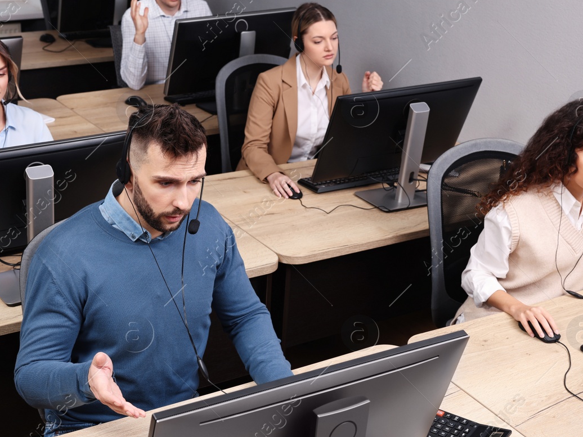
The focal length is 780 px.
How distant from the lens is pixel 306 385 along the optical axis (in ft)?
3.53

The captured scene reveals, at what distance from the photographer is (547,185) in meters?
2.12

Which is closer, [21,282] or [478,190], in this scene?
[21,282]

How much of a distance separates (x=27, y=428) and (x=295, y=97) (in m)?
1.55

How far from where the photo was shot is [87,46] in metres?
4.64

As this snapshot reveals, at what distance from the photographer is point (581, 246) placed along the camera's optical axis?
218 cm

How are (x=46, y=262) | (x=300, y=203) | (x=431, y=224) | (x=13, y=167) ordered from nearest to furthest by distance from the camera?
(x=46, y=262)
(x=13, y=167)
(x=431, y=224)
(x=300, y=203)

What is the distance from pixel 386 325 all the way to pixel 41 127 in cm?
160

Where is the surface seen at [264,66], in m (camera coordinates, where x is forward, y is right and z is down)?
(3.15, -0.11, -0.62)

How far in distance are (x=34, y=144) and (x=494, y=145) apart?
135 centimetres

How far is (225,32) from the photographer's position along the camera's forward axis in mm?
3318

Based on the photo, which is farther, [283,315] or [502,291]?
[283,315]

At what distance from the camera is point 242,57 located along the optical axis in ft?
10.4

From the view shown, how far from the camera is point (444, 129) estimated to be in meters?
2.70

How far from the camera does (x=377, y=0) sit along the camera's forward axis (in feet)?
11.6

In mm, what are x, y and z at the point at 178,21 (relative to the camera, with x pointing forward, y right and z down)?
(3195, -466, -814)

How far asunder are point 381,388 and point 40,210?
3.50ft

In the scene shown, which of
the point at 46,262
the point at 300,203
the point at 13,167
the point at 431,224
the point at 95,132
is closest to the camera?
the point at 46,262

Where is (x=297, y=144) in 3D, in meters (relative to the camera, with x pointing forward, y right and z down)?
(3.15, 0.03, -0.30)

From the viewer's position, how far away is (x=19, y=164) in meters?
1.82

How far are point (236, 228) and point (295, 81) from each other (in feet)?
2.63

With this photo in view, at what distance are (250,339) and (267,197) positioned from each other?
101 centimetres

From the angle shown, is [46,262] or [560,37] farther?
[560,37]
